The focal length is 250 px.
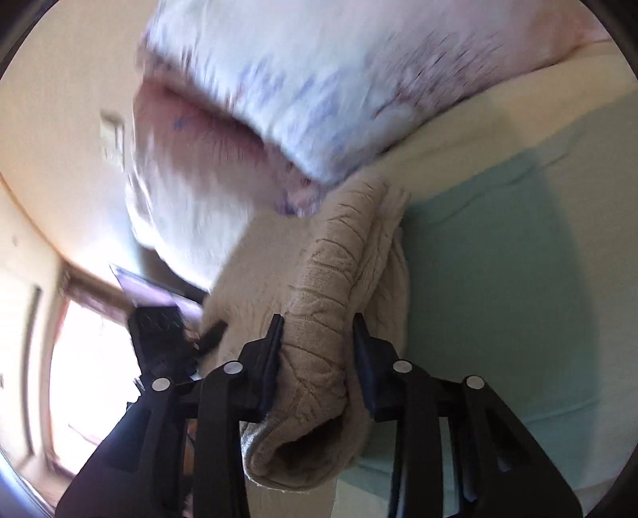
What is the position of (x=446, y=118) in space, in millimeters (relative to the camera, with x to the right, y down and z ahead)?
(110, -118, 160)

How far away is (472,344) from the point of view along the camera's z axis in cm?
10.1

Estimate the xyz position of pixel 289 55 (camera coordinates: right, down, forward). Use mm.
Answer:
(-23, -175, 156)

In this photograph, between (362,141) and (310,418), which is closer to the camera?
(310,418)

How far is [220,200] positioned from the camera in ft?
1.178

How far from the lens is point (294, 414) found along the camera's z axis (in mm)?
81

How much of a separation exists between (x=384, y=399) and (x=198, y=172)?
36.6 centimetres

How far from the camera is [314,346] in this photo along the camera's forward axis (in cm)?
9.8

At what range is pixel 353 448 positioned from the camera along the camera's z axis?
0.298 feet

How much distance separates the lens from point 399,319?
0.131 m

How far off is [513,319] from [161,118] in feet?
1.437

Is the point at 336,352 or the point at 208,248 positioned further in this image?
the point at 208,248

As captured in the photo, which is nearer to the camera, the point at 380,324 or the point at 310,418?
the point at 310,418

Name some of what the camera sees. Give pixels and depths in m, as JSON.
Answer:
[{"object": "pale green sheet", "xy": [499, 259], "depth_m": 0.102}]

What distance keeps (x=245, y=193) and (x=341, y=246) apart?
27.8 cm

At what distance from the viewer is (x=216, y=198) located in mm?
355

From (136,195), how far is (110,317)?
3.327m

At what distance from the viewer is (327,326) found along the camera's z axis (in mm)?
104
